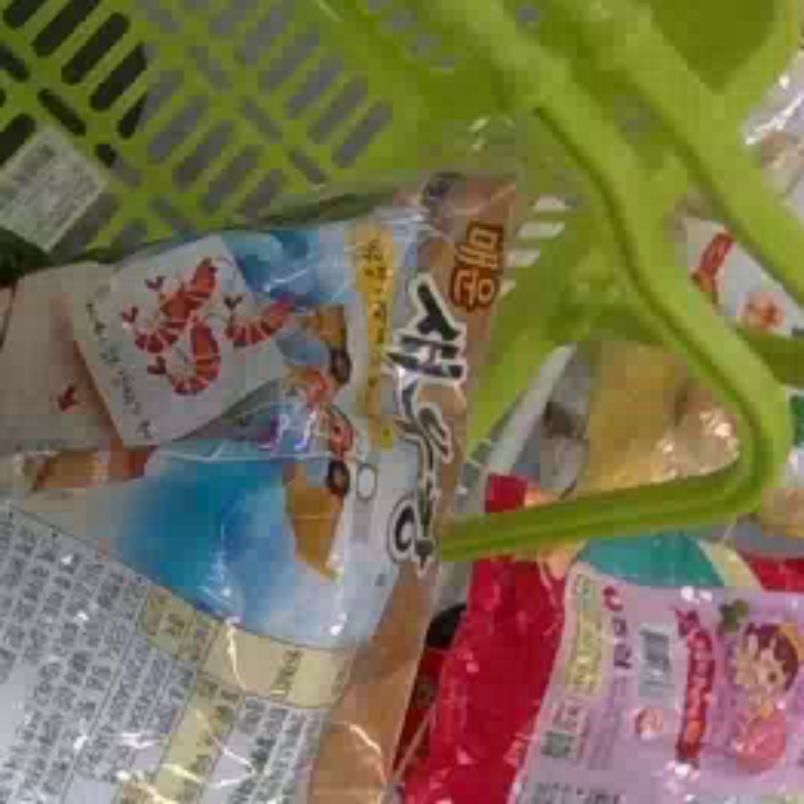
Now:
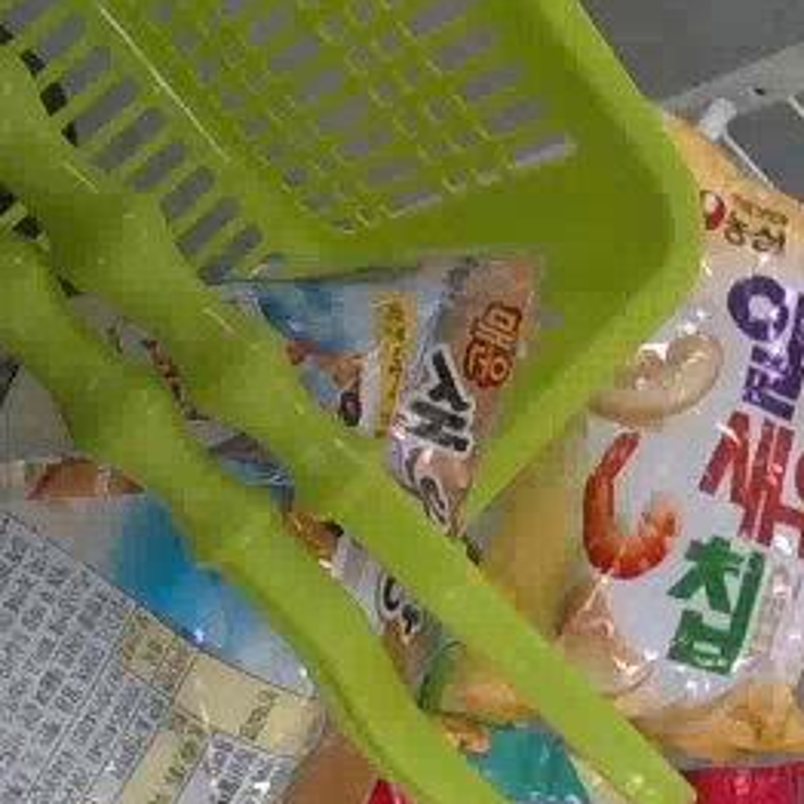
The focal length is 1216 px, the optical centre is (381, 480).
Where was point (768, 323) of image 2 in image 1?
out of view
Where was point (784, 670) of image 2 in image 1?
out of view
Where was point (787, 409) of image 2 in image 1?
out of view
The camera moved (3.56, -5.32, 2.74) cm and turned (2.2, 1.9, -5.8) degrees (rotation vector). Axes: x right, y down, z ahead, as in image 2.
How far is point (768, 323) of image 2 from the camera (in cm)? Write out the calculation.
Same point in image 1: out of view, so can't triangulate
Depth by eye ≈ 54.2 cm
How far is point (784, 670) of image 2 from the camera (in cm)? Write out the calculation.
Same point in image 1: out of view, so can't triangulate
Depth by eye ≈ 54.0 cm
